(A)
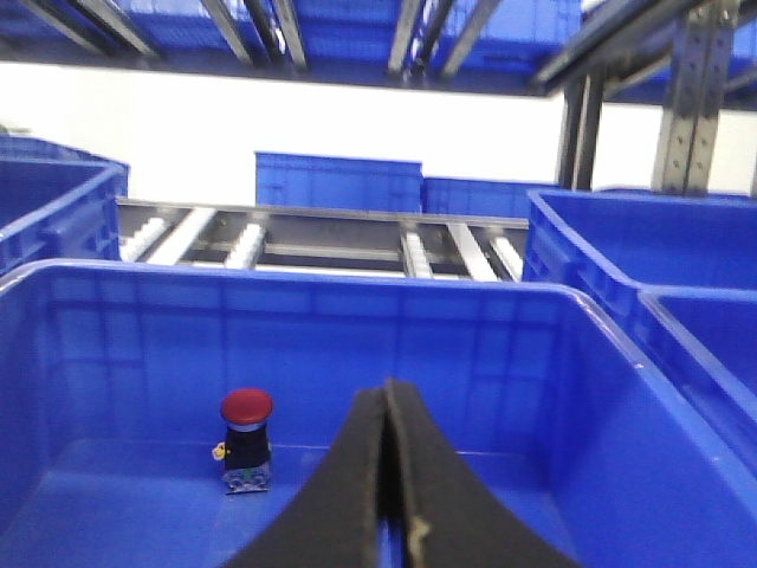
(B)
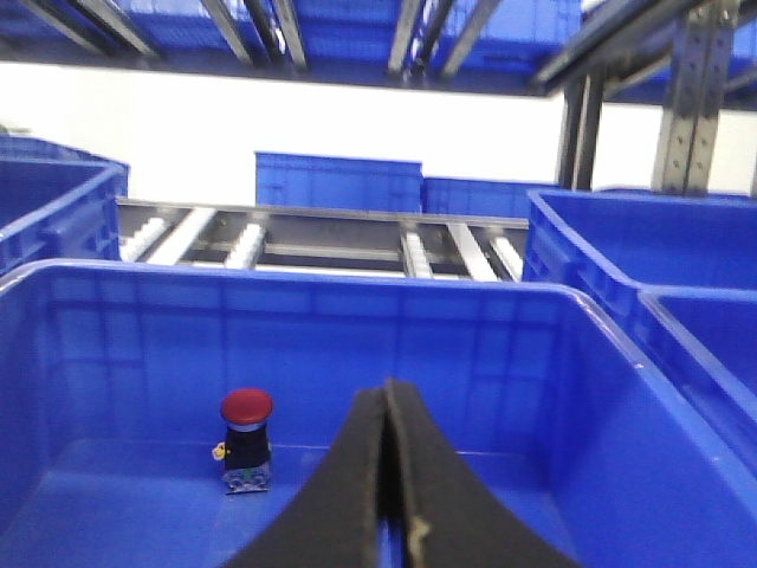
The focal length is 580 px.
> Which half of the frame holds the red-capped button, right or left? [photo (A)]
Left
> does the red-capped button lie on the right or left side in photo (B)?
Left
